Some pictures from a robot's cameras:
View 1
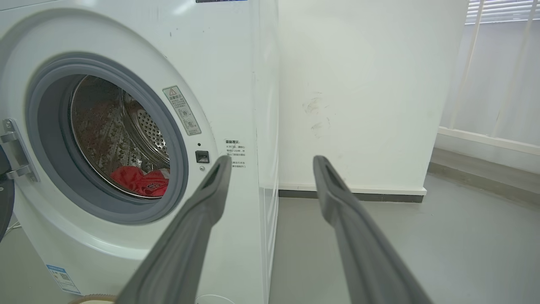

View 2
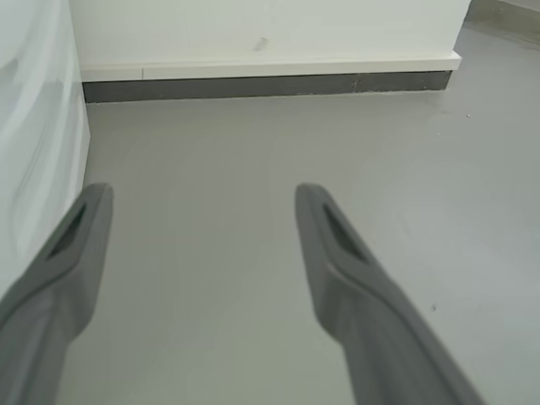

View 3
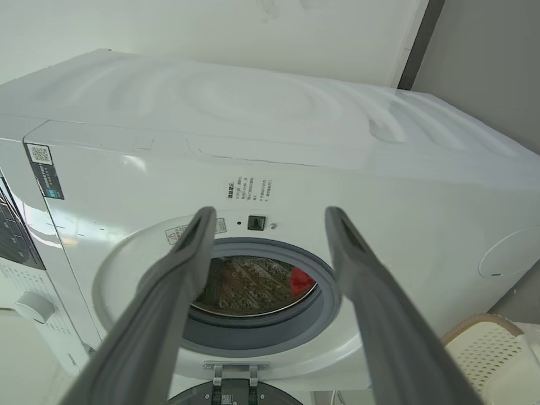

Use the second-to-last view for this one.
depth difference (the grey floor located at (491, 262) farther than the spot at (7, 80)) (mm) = 319
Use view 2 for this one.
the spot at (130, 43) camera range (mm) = 769
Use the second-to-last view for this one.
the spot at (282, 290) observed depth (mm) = 589
